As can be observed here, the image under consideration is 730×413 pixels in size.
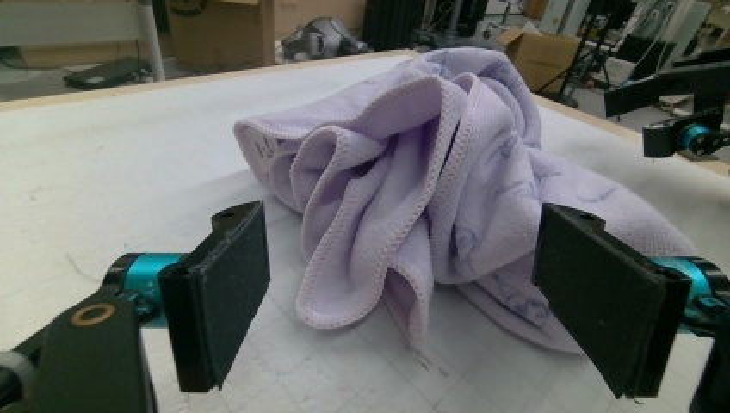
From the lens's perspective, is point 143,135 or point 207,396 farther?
point 143,135

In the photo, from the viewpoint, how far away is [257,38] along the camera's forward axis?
2.081m

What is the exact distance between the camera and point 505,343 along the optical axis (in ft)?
0.565

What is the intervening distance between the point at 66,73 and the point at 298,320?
237.7 centimetres

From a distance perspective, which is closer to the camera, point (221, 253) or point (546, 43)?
point (221, 253)

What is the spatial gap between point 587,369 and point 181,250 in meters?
0.203

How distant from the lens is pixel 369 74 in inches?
18.37

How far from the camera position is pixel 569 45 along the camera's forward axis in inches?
97.56

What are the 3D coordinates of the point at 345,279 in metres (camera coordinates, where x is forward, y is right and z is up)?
(0.162, -0.009, -0.032)

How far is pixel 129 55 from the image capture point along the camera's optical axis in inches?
77.78

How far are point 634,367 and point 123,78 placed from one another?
7.487ft

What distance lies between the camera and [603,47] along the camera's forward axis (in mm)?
2929

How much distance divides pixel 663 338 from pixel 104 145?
31.7 cm

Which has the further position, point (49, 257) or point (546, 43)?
point (546, 43)

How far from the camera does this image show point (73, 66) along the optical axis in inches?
75.77

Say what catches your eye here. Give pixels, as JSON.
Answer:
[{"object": "lilac towel", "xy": [431, 188]}]

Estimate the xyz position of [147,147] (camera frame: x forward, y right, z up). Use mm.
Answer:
(268, -158, 43)

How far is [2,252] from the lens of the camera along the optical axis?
0.178m
